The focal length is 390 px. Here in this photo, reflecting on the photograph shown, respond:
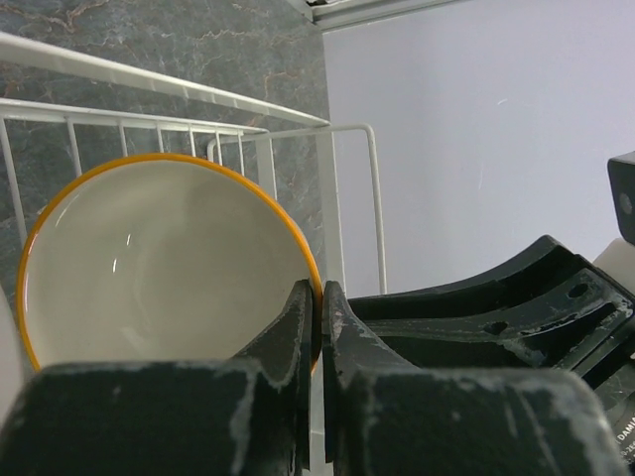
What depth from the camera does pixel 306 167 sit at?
1.700 feet

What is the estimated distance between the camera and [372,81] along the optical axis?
62.0 centimetres

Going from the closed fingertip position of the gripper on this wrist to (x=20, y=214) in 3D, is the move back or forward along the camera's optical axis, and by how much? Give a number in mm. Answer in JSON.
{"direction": "forward", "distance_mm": 37}

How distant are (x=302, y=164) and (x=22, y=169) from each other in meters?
0.35

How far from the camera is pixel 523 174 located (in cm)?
57.9

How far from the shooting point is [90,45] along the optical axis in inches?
8.82

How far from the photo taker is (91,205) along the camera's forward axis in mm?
135

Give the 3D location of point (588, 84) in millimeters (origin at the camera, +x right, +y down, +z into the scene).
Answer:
(368, -212, 531)

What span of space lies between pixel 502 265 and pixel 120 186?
0.588 ft

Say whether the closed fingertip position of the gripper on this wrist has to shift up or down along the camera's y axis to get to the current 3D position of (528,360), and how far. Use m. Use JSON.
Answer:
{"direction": "down", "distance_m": 0.030}

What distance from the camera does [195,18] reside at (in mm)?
312

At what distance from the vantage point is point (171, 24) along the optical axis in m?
0.28

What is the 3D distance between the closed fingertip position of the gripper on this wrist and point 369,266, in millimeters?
540

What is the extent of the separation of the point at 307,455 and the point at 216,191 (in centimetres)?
9.7

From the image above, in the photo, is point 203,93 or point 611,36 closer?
point 203,93

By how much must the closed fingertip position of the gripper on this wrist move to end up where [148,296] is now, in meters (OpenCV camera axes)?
(-0.067, 0.004, 0.004)

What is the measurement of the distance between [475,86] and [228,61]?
390 mm

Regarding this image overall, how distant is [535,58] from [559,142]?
0.409 feet

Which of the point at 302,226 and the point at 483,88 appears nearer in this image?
the point at 302,226

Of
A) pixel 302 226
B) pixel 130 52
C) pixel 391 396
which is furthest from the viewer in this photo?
pixel 302 226

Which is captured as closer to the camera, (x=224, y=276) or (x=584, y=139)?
(x=224, y=276)

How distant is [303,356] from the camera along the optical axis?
0.08 m

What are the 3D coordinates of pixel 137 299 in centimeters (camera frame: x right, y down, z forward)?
(-7.3, 2.5, 15.2)

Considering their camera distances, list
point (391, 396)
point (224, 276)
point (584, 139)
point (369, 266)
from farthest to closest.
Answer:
1. point (369, 266)
2. point (584, 139)
3. point (224, 276)
4. point (391, 396)

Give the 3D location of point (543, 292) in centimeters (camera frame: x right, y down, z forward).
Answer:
(10.7, 2.7, 18.7)

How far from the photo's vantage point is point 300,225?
0.50 metres

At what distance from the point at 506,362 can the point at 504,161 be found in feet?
1.64
